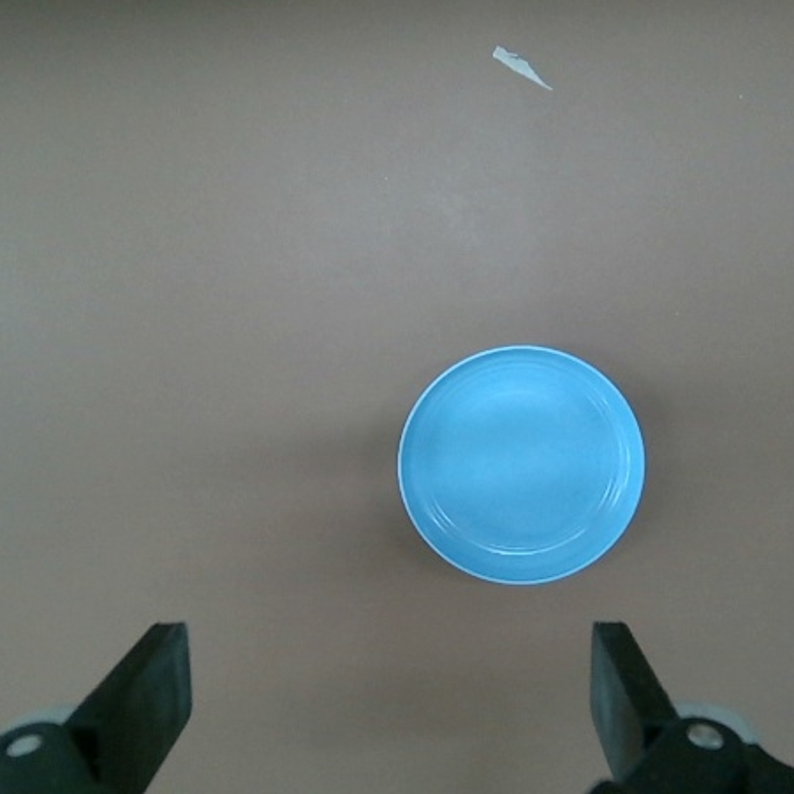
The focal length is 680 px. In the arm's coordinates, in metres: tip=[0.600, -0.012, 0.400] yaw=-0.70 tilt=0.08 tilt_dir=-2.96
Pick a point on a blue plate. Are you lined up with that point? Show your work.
Blue plate: pixel (523, 462)
Where the gripper would land: (447, 384)
Offset right in the image ≈ 0.062 m
Offset up in the image ≈ -0.068 m
Image right, in the arm's axes = (cos(yaw), sin(yaw)) = (cos(-0.70), sin(-0.70)) = (0.765, -0.644)
Image up, in the arm's axes = (-sin(yaw), cos(yaw)) = (0.644, 0.765)
Move = offset right × image right + offset up × image up = 0.062 × (0.765, -0.644) + (-0.068) × (0.644, 0.765) = (0.004, -0.092) m
Target = tip + move = (0.600, -0.012) + (0.004, -0.092) = (0.604, -0.104) m
Length of the move = √(0.004² + (-0.092)²) = 0.092 m
Lined up (within 0.02 m)? 0.092 ≥ 0.02, so no
